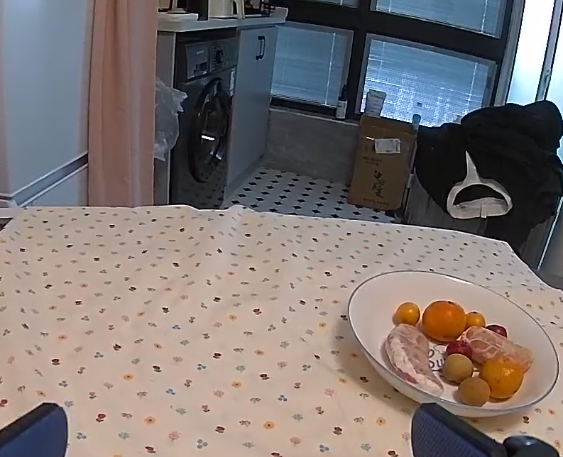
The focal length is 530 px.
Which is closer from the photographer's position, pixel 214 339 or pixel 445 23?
pixel 214 339

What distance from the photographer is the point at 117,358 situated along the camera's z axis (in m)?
0.411

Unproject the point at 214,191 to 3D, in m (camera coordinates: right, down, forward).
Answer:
(-0.291, -0.165, 2.312)

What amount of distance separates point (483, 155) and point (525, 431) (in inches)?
42.17

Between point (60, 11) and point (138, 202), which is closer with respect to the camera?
point (60, 11)

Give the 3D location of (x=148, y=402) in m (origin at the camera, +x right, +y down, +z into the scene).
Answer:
(-0.099, 0.129, 0.372)

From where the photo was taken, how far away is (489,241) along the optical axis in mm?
748

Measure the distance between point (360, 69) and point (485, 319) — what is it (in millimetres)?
2596

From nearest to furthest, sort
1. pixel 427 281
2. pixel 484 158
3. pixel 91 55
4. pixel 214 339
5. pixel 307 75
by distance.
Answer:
pixel 214 339 → pixel 427 281 → pixel 91 55 → pixel 484 158 → pixel 307 75

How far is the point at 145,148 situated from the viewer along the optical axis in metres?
1.467

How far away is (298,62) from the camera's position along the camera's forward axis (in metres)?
2.992

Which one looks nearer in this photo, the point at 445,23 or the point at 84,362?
the point at 84,362

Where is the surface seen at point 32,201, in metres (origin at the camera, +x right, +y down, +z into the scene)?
(-0.561, -0.070, 1.107)

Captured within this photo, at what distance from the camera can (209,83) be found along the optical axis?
78.50 inches

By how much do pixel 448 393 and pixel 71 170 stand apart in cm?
111.4

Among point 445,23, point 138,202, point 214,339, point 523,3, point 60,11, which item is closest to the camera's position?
point 214,339

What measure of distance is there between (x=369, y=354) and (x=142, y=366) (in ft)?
0.599

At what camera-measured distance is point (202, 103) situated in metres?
1.948

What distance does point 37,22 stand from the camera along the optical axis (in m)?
0.985

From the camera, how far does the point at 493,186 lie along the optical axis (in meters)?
1.333

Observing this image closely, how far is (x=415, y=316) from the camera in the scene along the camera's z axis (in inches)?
19.57

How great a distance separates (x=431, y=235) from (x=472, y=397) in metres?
0.364

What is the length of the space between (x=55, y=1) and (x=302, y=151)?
2125mm
